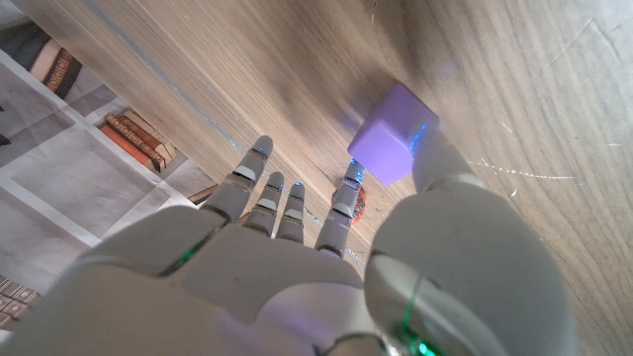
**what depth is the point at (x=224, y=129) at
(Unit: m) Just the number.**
0.331

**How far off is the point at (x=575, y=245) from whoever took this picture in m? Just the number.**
0.167

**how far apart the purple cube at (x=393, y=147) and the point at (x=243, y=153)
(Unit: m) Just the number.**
0.279

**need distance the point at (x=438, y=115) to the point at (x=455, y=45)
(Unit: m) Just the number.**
0.041

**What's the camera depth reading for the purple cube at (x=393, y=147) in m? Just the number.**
0.134

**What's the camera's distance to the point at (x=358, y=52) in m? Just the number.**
0.151

